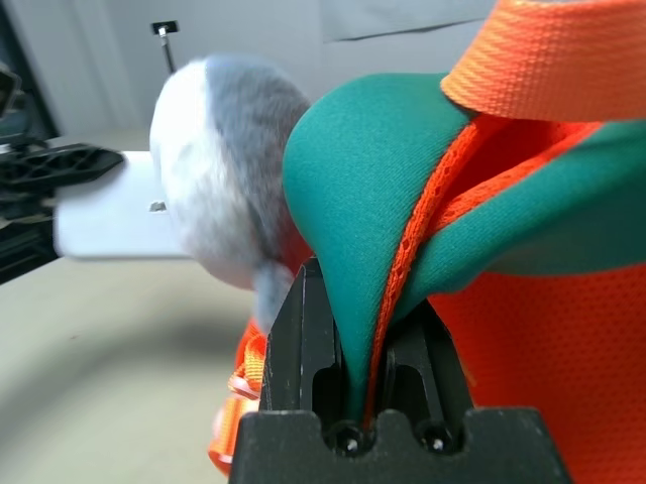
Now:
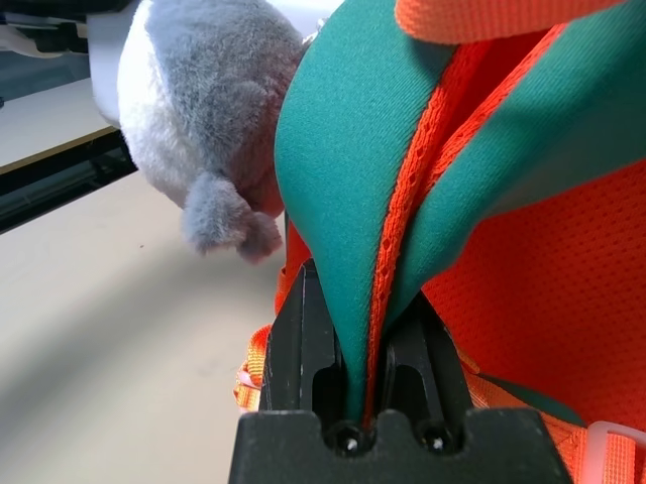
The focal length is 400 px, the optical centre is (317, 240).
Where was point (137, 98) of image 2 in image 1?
moved
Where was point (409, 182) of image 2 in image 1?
moved
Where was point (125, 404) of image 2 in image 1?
out of view
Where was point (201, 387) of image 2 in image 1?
out of view
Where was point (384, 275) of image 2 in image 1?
moved
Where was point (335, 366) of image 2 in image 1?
on the gripper
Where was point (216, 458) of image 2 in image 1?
out of view
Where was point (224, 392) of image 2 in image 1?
out of view
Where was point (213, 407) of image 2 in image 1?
out of view
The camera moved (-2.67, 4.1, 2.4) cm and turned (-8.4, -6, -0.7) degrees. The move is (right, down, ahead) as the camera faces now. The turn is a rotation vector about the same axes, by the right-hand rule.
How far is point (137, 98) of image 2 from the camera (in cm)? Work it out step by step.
Match in image 1: it moved, so can't triangulate
Depth by eye ≈ 12.6 cm
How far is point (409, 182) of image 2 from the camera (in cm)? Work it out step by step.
Match in image 1: it moved, so can't triangulate
Depth by eye ≈ 7.5 cm
